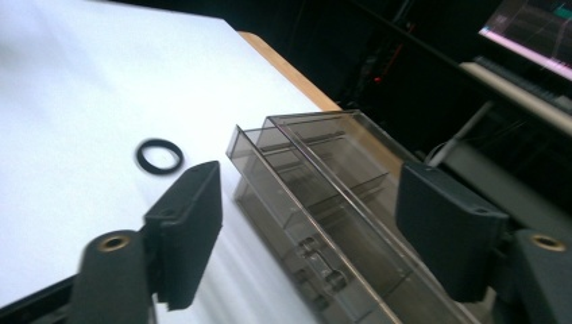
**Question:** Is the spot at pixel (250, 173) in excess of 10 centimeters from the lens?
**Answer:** Yes.

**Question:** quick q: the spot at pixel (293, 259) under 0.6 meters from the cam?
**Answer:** Yes.

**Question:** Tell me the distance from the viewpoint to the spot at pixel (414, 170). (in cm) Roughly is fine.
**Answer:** 9 centimeters.

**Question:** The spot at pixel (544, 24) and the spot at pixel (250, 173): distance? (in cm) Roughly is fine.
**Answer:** 164 centimeters.

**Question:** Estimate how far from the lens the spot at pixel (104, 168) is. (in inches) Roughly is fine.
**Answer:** 11 inches.

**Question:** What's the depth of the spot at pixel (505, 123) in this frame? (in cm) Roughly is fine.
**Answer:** 151 centimeters.

